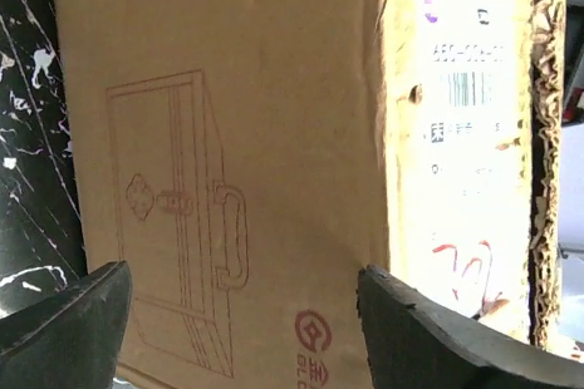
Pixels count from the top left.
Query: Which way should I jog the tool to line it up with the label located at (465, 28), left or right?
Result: Right.
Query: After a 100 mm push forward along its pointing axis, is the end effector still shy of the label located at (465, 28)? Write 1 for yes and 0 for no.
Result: 0
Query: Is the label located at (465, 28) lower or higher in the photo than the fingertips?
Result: Higher.
